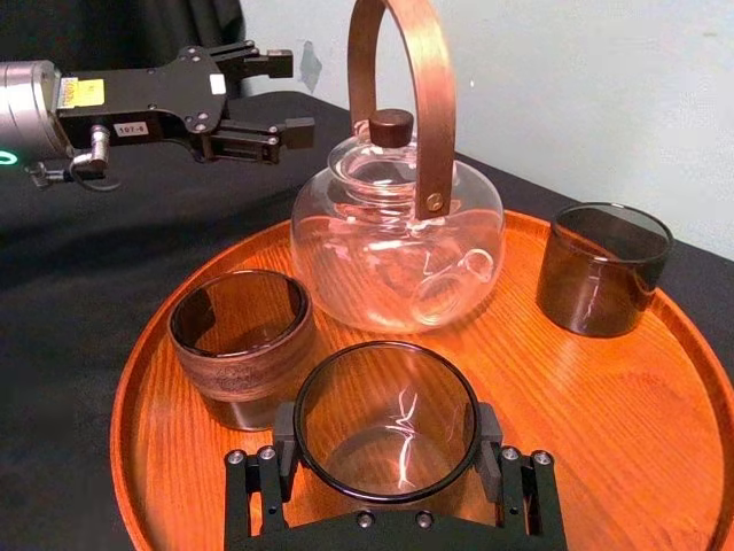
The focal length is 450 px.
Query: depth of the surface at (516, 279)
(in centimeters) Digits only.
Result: 32.8
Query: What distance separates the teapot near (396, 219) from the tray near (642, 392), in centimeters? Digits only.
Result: 16.4
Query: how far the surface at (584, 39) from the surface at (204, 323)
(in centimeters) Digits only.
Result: 37.4
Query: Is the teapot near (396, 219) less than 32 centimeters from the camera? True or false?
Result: true
